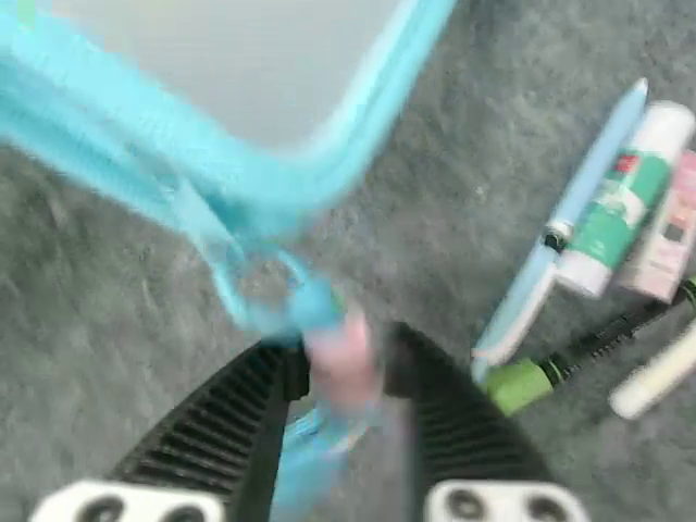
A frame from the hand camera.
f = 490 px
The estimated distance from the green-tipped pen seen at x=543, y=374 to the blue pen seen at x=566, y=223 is 62 mm.
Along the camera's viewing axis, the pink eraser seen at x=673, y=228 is 199 mm out.
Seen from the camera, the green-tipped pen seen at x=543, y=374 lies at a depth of 199 mm.
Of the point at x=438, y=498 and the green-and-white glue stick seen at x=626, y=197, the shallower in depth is the point at x=438, y=498.
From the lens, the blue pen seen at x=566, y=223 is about 199 mm away.
